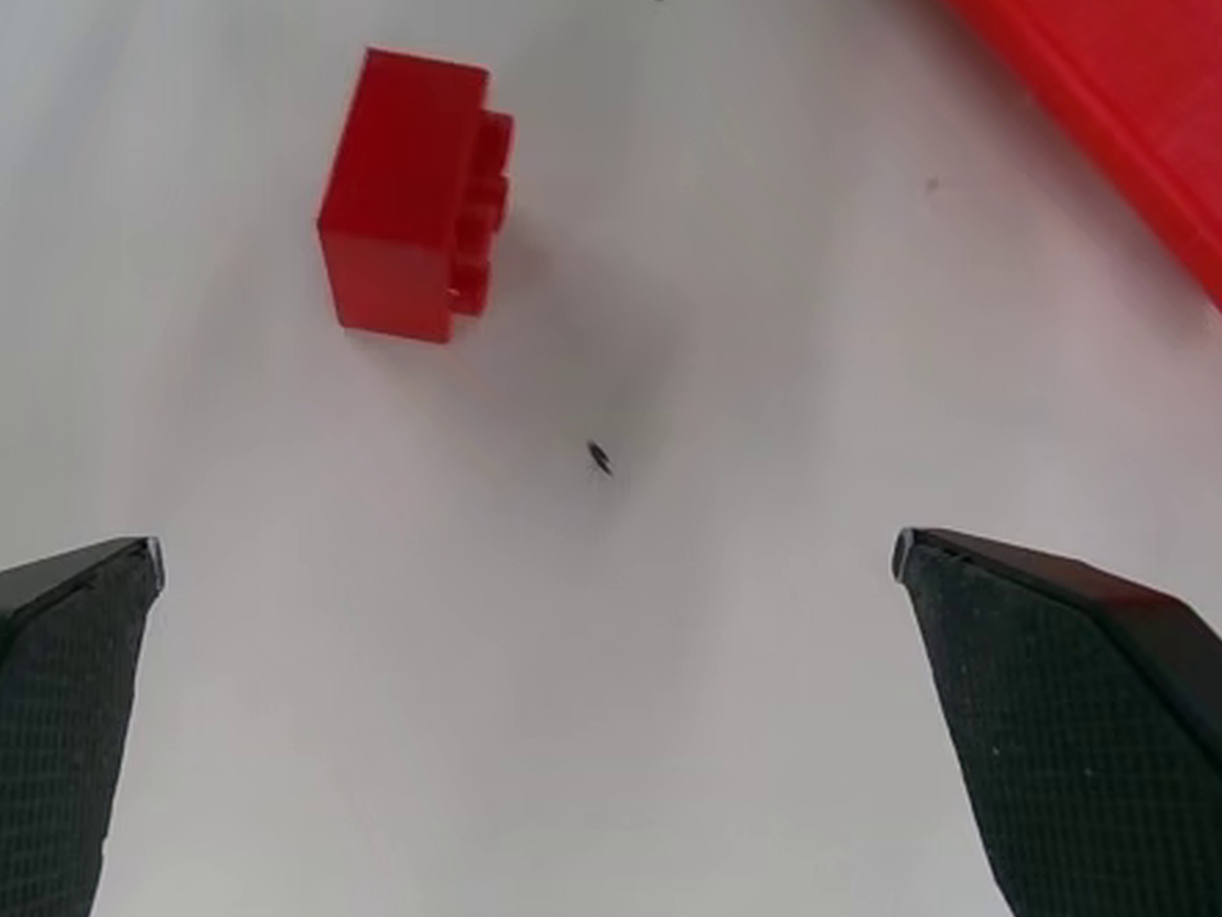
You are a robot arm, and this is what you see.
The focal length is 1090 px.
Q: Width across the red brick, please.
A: around 1.0 inches
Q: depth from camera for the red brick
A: around 6.0 inches
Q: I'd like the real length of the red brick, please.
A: around 1.7 inches
